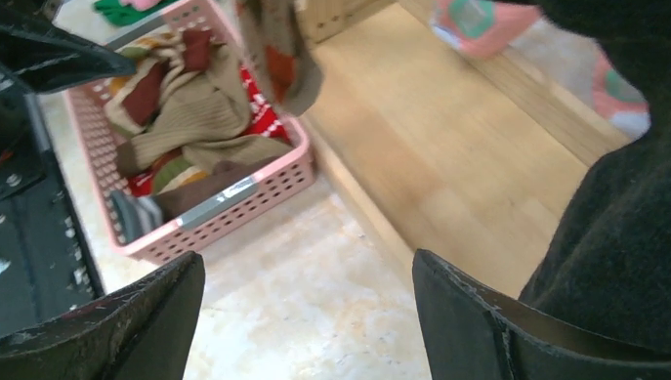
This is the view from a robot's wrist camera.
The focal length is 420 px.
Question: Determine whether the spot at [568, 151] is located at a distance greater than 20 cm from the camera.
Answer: Yes

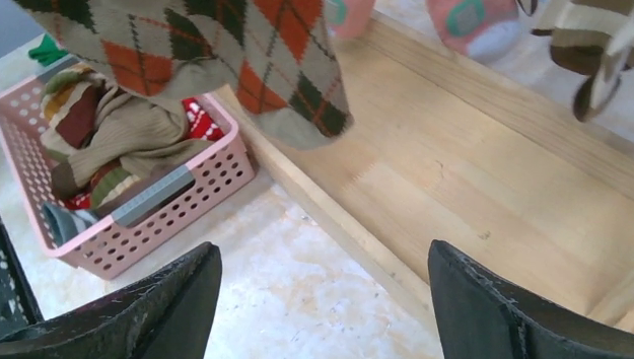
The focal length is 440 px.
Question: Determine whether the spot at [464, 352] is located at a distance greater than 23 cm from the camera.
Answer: No

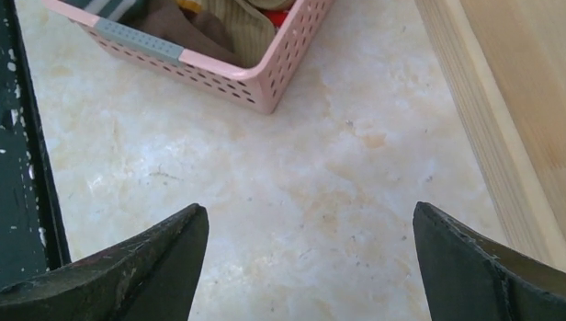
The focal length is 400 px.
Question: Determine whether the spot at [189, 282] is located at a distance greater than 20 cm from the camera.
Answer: No

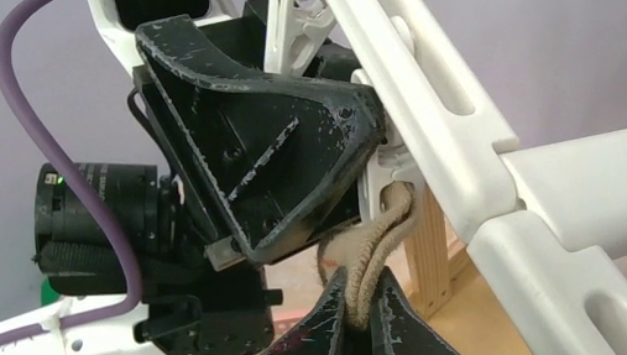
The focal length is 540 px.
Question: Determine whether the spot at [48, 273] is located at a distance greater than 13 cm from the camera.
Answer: Yes

